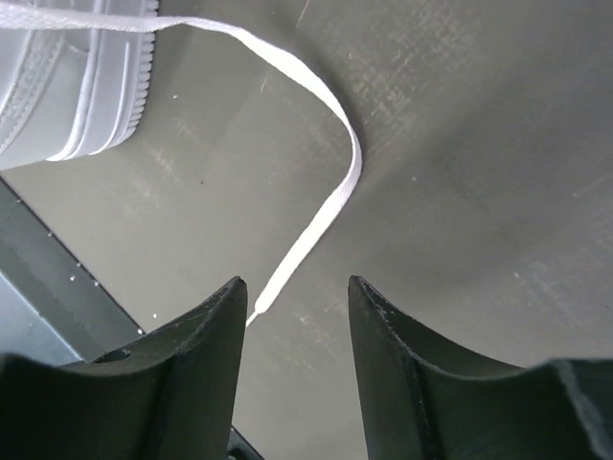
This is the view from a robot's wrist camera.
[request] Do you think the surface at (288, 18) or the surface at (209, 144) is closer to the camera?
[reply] surface at (288, 18)
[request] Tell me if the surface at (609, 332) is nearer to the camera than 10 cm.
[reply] No
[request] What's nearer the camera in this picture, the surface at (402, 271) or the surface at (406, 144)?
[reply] surface at (406, 144)
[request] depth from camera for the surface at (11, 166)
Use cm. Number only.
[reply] 16.9
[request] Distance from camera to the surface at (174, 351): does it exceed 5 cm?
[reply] Yes
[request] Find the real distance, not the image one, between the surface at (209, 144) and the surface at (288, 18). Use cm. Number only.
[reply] 7.4
